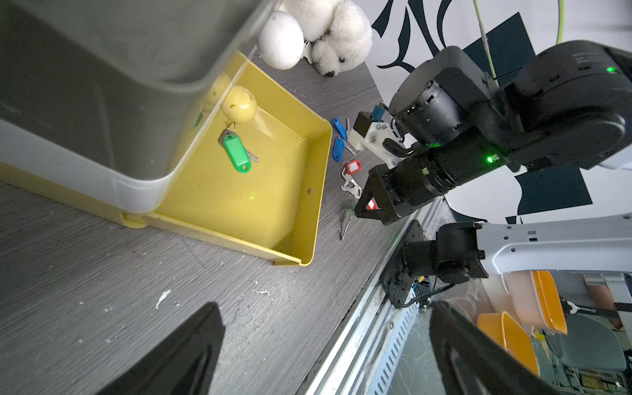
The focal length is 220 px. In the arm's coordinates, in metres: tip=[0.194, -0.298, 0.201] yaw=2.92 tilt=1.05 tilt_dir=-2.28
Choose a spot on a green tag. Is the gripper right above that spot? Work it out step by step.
Green tag: pixel (233, 145)
Spot straight below the gripper: (207, 301)
Gap right in the image ≈ -0.006 m, ignoring height (the point only appears right of the landing spot because of the viewpoint)
Gap up in the image ≈ 0.166 m
Image right, in the arm's axes = (cos(yaw), sin(yaw)) = (cos(2.92), sin(2.92)) = (-0.976, 0.220)
Image up, in the arm's axes = (-sin(yaw), cos(yaw)) = (-0.220, -0.976)
Move = gap right × image right + gap up × image up = -0.006 × (-0.976, 0.220) + 0.166 × (-0.220, -0.976) = (-0.031, -0.163) m
Target = tip + move = (0.194, -0.298) + (-0.031, -0.163) = (0.163, -0.461) m
Length of the move = √((-0.031)² + (-0.163)²) = 0.166 m
Lined up (within 0.02 m)? 0.166 ≥ 0.02, so no
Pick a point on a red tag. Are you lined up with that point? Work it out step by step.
Red tag: pixel (354, 166)
Spot straight below the gripper: (207, 301)
Gap right in the image ≈ 0.231 m
Gap up in the image ≈ 0.224 m
Image right, in the arm's axes = (cos(yaw), sin(yaw)) = (cos(2.92), sin(2.92)) = (-0.976, 0.220)
Image up, in the arm's axes = (-sin(yaw), cos(yaw)) = (-0.220, -0.976)
Move = gap right × image right + gap up × image up = 0.231 × (-0.976, 0.220) + 0.224 × (-0.220, -0.976) = (-0.275, -0.168) m
Target = tip + move = (0.194, -0.298) + (-0.275, -0.168) = (-0.081, -0.466) m
Length of the move = √((-0.275)² + (-0.168)²) = 0.322 m
Lined up (within 0.02 m)? 0.322 ≥ 0.02, so no
